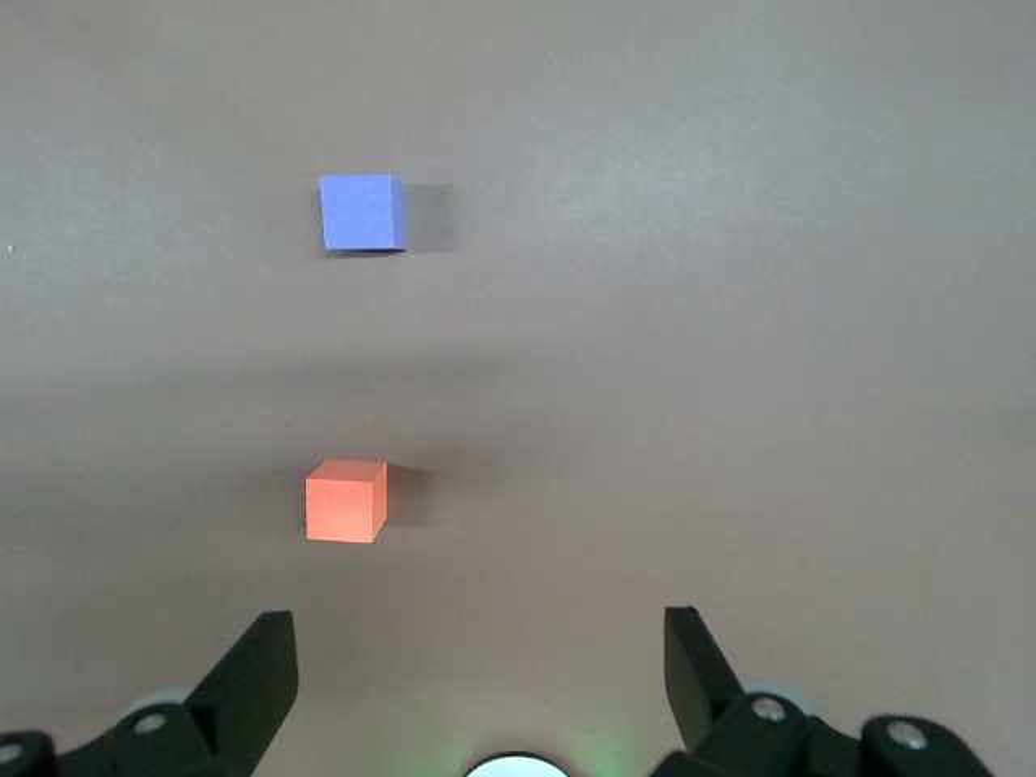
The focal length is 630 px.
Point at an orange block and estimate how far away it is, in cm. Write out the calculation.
Location: (347, 492)
Edges: (306, 500), (385, 502)
Span in pixels = √((385 - 306)² + (502 - 500)²) = 79 px
True span ≈ 7.3 cm
Distance = focal length × true span / span in pixels = 630 × 7.3 / 79 = 58.2 cm
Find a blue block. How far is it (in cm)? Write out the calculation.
Location: (365, 206)
Edges: (364, 175), (364, 250)
Span in pixels = 250 - 175 = 75 px
True span ≈ 6.0 cm
Distance = focal length × true span / span in pixels = 630 × 6.0 / 75 = 50.4 cm
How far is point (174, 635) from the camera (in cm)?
68.4
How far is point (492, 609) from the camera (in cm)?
67.0
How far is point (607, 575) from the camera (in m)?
0.659
